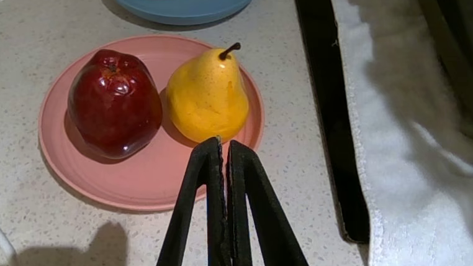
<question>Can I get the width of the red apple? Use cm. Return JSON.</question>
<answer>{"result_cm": 7.6}</answer>
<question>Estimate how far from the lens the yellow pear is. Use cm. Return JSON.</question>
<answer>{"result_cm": 31.6}</answer>
